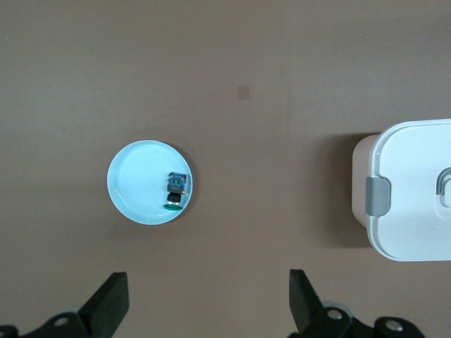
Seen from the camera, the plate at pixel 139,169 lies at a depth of 595 mm.
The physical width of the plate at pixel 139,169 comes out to 183 mm.
